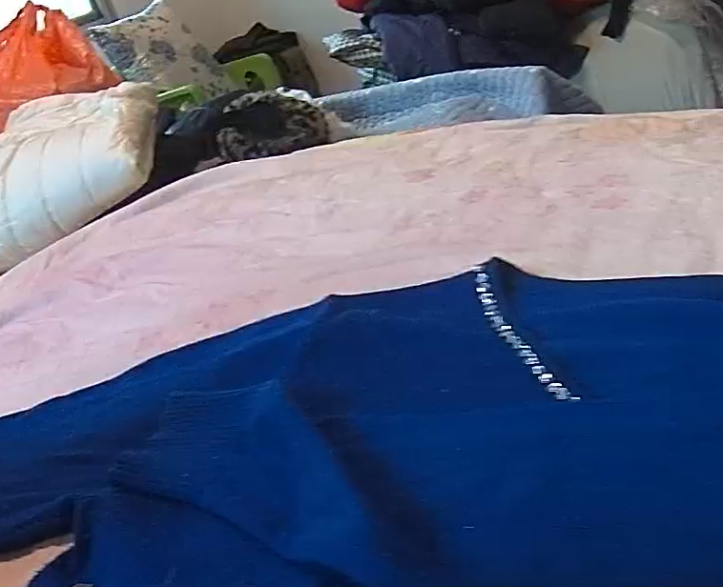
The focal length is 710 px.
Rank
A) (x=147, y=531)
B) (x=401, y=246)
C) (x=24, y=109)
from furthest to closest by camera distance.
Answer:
(x=24, y=109) → (x=401, y=246) → (x=147, y=531)

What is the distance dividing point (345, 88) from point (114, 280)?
238.1 centimetres

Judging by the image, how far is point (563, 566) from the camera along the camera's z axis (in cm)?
20.5

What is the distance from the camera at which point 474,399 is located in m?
0.302

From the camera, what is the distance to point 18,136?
0.930 m

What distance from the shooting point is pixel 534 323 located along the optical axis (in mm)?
341

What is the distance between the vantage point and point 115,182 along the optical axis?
83.3 centimetres

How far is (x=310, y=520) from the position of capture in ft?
0.799

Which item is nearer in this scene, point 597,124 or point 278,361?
point 278,361

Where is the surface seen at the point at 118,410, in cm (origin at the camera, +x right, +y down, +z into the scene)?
(-13.6, 6.3, 37.8)

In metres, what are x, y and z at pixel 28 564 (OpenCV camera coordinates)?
(-0.152, 0.119, 0.281)

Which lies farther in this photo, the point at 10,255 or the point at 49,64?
the point at 49,64

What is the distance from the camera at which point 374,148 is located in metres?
0.761

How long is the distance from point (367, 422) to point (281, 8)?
285.2 cm

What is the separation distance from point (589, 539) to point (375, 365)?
0.495 ft

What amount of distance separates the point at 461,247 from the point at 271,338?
0.471ft

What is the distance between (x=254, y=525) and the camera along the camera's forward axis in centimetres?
25.4

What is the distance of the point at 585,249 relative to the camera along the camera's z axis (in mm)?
410

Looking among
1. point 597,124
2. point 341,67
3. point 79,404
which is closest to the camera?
point 79,404

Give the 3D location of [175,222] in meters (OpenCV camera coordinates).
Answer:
(-0.184, -0.075, 0.698)

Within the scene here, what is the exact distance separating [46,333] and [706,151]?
0.548 metres

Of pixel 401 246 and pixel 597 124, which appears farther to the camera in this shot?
pixel 597 124

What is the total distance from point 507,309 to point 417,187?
0.252 m
